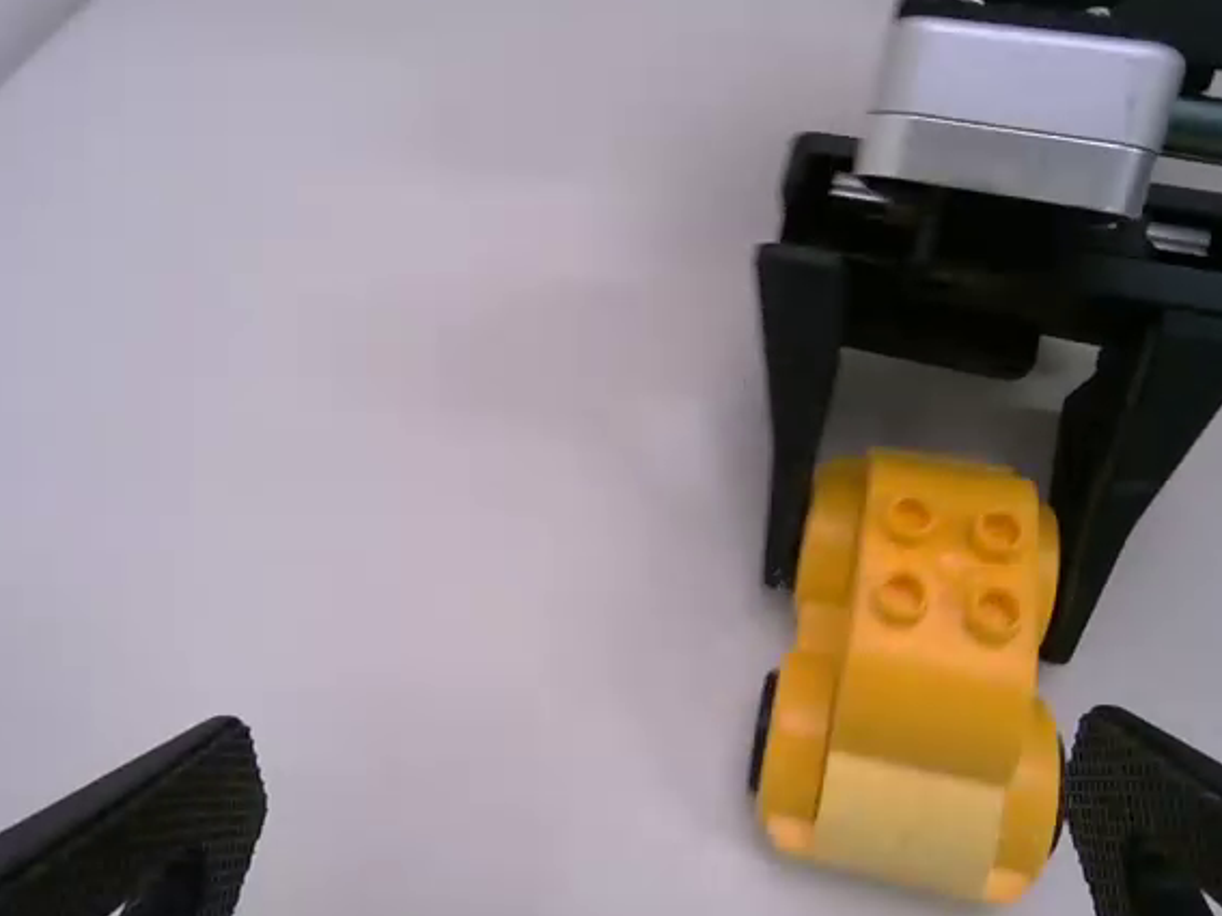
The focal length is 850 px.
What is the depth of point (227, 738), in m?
0.088
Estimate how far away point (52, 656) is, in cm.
22.5
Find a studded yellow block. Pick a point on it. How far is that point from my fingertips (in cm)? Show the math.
Where the fingertips would meet: at (665, 759), depth ≈ 9.5 cm
Studded yellow block: at (908, 757), depth ≈ 15.7 cm
Ahead = object depth - fingertip depth = 15.7 - 9.5 = 6.2 cm
Right of the fingertips ≈ 4.6 cm
Down from the fingertips ≈ 2.2 cm
Straight-line distance = √(ahead² + right² + down²) = √(6.2² + 4.6² + 2.2²) = 8.0 cm
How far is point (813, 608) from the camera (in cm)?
18.8
